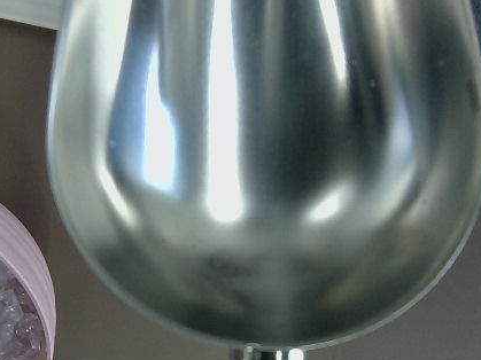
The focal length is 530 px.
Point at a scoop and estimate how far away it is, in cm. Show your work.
Pixel: (269, 147)
Edge pixels: (85, 255), (455, 255)
Size in pixels = 455 - 85 = 370 px
Physical size ≈ 9.4 cm
Depth = focal length · physical size / size in pixels = 530 · 9.4 / 370 = 13.5 cm
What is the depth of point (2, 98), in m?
0.34
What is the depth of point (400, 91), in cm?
13.8
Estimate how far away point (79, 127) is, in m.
0.14
